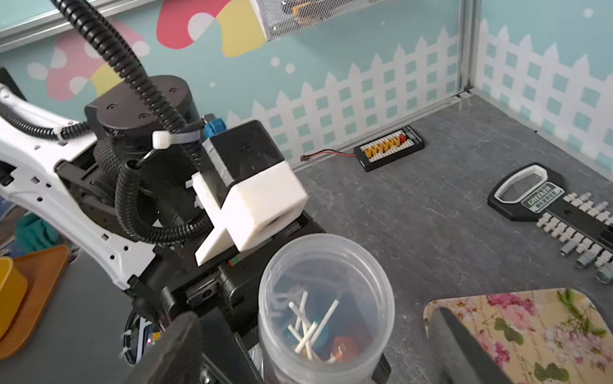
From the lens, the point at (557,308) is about 18.5 in away.
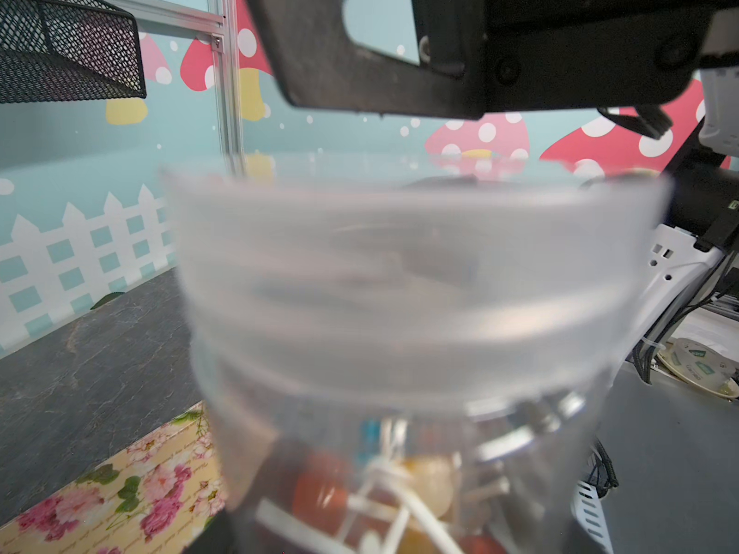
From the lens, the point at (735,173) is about 10.2 in away.
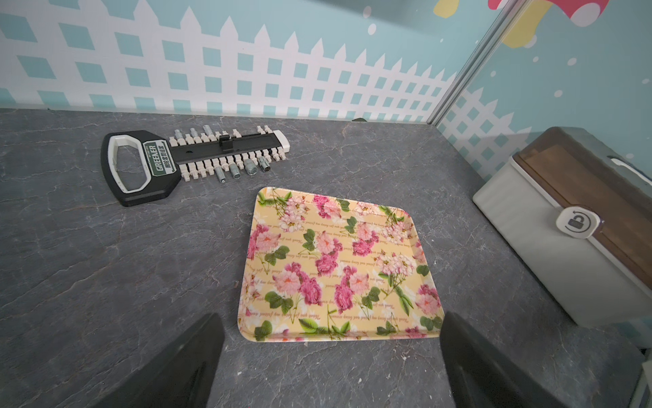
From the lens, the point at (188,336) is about 3.1 in away.
